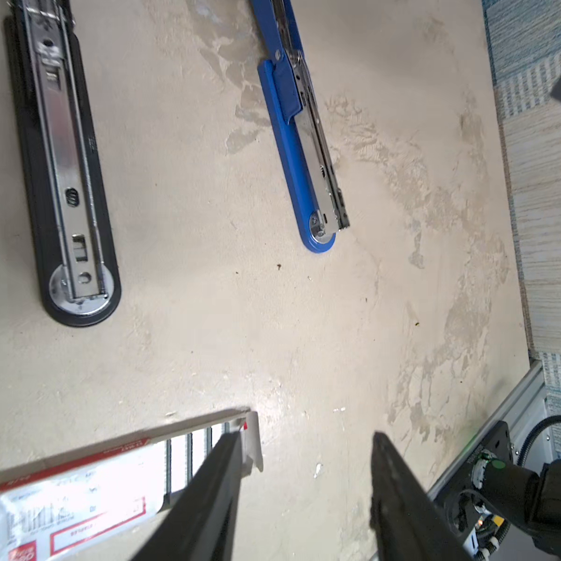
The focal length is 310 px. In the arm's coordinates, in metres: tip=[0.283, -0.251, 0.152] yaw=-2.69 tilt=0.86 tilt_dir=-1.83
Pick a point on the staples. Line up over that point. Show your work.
Staples: pixel (188, 451)
Spot straight below the gripper: (170, 382)
Error right in the image ≈ 0.014 m
Error up in the image ≈ -0.042 m
Image right, in the arm's axes = (cos(yaw), sin(yaw)) = (cos(-2.69), sin(-2.69)) = (-0.900, -0.436)
Image up, in the arm's axes = (-sin(yaw), cos(yaw)) = (0.436, -0.900)
Move = error right × image right + error up × image up = 0.014 × (-0.900, -0.436) + (-0.042) × (0.436, -0.900) = (-0.031, 0.032) m
New position = tip + move = (0.283, -0.251) + (-0.031, 0.032) = (0.252, -0.219) m
Length of the move = √((-0.031)² + 0.032²) = 0.045 m
Already lined up (within 0.02 m)? 0.045 ≥ 0.02, so no
